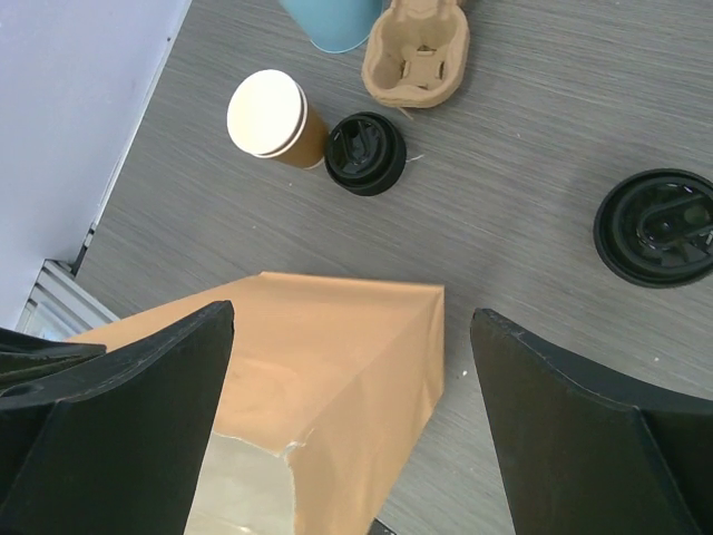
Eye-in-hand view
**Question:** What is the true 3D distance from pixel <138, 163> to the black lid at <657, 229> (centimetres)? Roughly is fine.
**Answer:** 66 centimetres or so.

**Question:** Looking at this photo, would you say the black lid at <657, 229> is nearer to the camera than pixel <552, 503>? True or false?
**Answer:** false

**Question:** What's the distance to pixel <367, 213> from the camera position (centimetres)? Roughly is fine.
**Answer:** 51 centimetres from the camera.

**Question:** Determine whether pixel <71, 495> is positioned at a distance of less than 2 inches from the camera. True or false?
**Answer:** false

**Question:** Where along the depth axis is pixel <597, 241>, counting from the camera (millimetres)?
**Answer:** Looks like 334 millimetres.

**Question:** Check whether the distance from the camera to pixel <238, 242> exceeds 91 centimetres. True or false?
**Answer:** false

